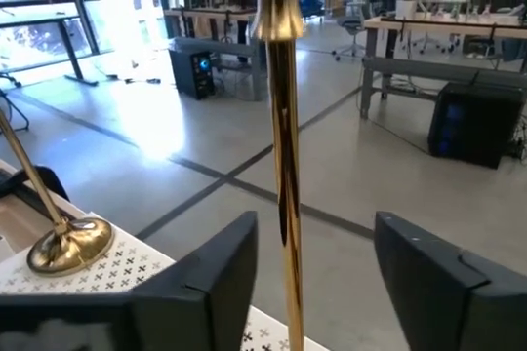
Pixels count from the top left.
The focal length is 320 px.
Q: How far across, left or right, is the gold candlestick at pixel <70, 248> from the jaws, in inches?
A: Left by 7.9 in
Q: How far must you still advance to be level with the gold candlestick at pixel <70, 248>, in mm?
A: 132 mm
